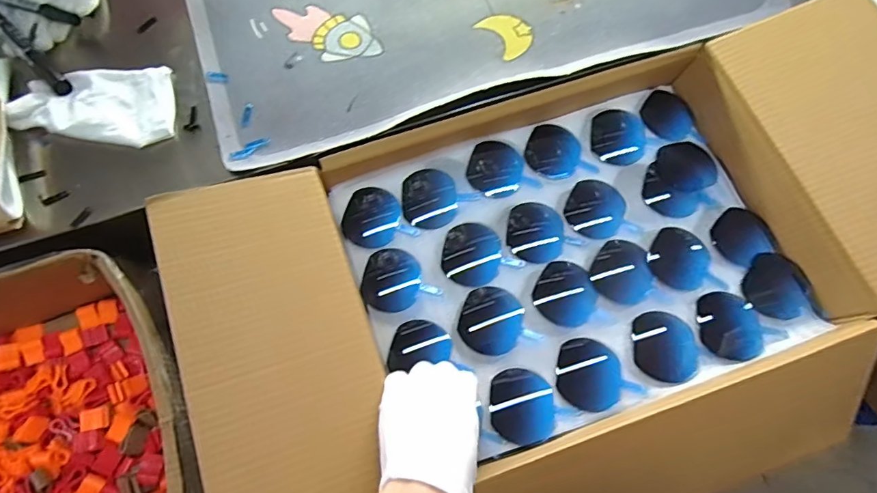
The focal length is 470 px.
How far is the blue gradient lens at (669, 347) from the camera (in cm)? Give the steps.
Edges: (665, 312), (665, 382)
Physical span: about 6.5 cm
Span in the image = 382 - 312 = 70 px
Depth = focal length * physical span / span in the image = 470 * 6.5 / 70 = 43.6 cm
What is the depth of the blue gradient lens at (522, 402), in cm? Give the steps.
Edges: (521, 368), (521, 446)
Physical span: about 6.8 cm
Span in the image = 446 - 368 = 78 px
Depth = focal length * physical span / span in the image = 470 * 6.8 / 78 = 41.0 cm
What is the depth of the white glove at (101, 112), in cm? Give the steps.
Edges: (5, 112), (176, 105)
Physical span: about 16.9 cm
Span in the image = sqrt((176 - 5)^2 + (112 - 105)^2) = 171 px
Depth = focal length * physical span / span in the image = 470 * 16.9 / 171 = 46.5 cm
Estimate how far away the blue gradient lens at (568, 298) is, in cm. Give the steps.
Edges: (564, 261), (564, 327)
Physical span: about 6.4 cm
Span in the image = 327 - 261 = 66 px
Depth = focal length * physical span / span in the image = 470 * 6.4 / 66 = 45.6 cm
